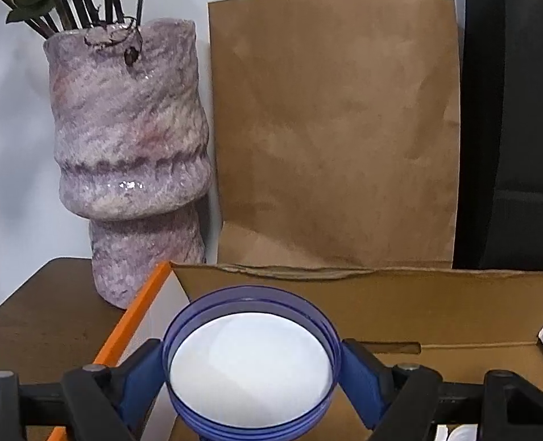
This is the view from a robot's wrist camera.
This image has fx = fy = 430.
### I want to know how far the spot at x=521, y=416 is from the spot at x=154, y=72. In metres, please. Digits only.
0.289

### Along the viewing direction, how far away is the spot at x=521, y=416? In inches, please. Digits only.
3.1

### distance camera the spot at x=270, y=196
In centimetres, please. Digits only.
35.5

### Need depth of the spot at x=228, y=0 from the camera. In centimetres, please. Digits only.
32.0

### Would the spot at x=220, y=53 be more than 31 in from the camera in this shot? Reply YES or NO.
NO.

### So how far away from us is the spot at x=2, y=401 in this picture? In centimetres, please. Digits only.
7.1

